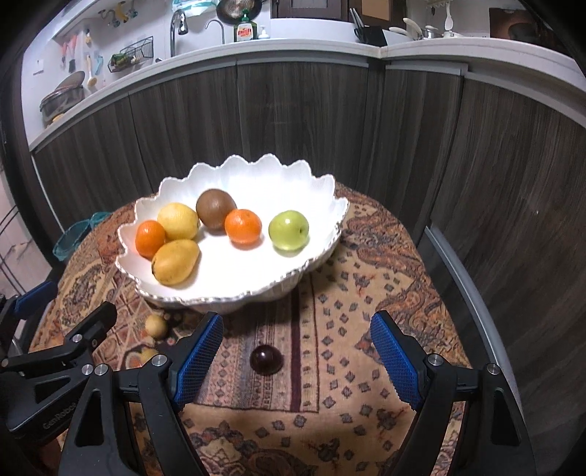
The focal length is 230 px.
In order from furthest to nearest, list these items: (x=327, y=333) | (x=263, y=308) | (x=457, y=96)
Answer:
(x=457, y=96), (x=263, y=308), (x=327, y=333)

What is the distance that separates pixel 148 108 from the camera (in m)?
0.532

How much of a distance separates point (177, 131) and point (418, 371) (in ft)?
2.752

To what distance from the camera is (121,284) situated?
0.241 m

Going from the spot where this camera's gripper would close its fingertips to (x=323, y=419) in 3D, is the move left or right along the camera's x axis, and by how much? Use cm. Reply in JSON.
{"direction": "right", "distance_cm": 2.1}

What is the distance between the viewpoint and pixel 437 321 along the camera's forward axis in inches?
8.00

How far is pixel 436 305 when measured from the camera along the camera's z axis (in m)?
0.219

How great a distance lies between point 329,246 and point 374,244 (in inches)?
5.00

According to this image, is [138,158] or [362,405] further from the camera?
[138,158]

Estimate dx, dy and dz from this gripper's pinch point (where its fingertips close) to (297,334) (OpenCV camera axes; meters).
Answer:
(0.000, 0.042, 0.076)

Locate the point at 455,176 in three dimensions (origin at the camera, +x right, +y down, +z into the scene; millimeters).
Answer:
(292, -139, 324)

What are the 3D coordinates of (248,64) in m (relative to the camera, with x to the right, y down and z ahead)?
(-0.141, -0.556, 0.487)

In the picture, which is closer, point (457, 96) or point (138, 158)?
point (457, 96)

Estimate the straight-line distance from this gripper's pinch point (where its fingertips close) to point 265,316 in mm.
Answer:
101

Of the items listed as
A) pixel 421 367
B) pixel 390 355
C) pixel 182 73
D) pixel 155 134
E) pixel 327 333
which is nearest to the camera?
pixel 421 367

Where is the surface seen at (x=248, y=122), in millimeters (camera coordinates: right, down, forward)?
(-151, -411, 626)

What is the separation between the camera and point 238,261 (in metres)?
0.269

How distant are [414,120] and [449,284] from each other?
375 millimetres

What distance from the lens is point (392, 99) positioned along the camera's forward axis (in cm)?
48.9

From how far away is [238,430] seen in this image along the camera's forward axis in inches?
5.34

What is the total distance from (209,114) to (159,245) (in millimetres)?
570

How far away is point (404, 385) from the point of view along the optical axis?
0.069 m

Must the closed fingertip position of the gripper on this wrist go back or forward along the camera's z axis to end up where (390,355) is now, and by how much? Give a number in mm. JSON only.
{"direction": "back", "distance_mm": 42}

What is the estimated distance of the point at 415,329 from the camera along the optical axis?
7.81 inches

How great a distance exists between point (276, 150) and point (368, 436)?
75.9 centimetres

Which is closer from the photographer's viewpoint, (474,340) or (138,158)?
(474,340)

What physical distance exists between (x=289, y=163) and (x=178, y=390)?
760 mm
